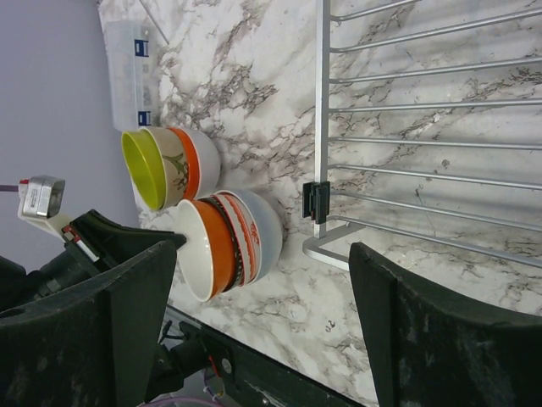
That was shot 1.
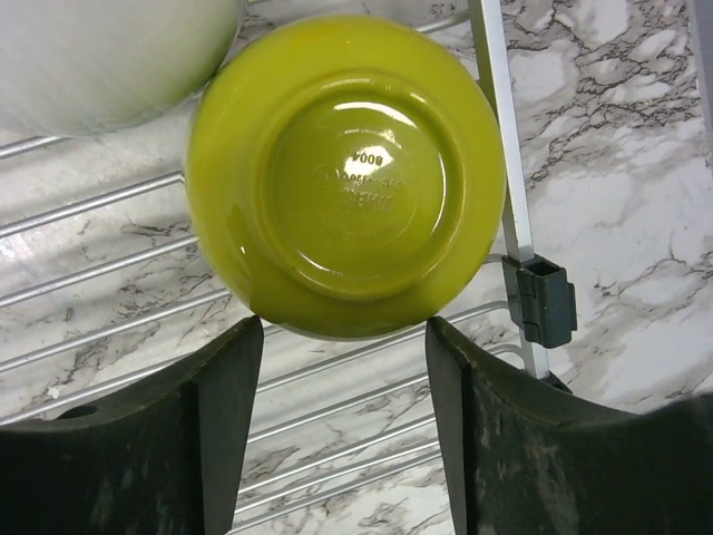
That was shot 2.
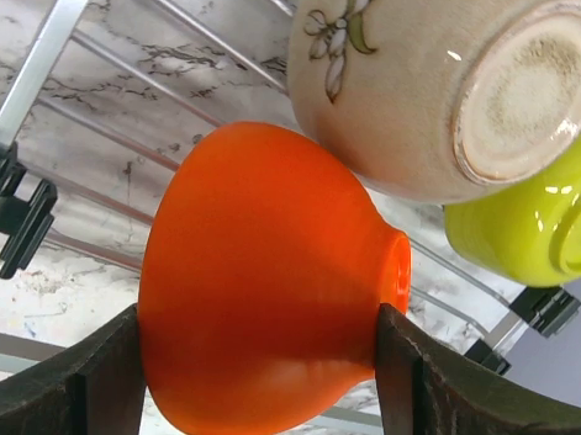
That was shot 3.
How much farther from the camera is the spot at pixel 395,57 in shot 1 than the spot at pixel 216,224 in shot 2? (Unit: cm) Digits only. 16.0
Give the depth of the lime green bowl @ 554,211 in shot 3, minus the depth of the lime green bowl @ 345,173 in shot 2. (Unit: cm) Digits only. 9.9
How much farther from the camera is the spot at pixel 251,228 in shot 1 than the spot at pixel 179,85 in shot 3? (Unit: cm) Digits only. 14.6
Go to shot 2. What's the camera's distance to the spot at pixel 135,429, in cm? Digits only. 6.8
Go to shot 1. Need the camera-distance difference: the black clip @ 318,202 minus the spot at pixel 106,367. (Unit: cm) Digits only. 17.7
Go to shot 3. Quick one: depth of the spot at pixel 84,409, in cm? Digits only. 8.7
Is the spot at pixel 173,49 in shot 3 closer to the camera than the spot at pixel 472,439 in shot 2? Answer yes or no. No
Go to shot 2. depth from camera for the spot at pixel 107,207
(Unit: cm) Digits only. 19.4
